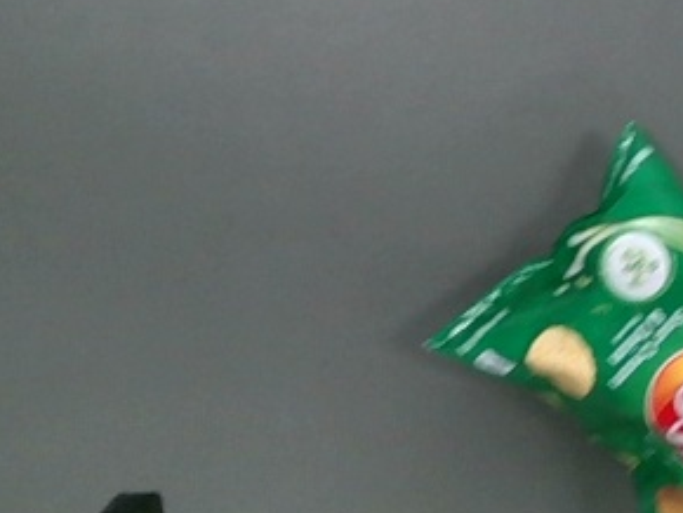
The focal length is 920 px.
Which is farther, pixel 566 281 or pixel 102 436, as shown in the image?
pixel 102 436

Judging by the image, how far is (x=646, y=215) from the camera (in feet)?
1.584

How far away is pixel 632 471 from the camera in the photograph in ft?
1.708

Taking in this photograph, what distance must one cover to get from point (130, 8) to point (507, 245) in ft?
0.867

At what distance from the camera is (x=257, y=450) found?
0.609 meters

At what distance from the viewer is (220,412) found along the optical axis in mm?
607

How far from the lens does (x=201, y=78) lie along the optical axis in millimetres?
559

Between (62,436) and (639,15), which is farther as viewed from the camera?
(62,436)

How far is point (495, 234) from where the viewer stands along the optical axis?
554 millimetres

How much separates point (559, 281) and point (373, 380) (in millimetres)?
144

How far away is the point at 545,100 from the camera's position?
53.0cm

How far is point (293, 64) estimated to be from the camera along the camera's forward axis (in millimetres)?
549

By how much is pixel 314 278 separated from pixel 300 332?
0.119 feet

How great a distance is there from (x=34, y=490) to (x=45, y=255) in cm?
15.8

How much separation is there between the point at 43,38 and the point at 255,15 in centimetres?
12.6

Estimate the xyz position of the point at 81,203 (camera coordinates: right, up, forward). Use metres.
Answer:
(-0.155, 0.033, 0.587)

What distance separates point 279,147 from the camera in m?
0.562

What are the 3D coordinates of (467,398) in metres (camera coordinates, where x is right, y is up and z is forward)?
(0.081, -0.090, 0.580)

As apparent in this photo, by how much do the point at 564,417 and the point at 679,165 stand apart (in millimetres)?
175

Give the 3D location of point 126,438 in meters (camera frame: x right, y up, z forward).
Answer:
(-0.134, -0.115, 0.621)
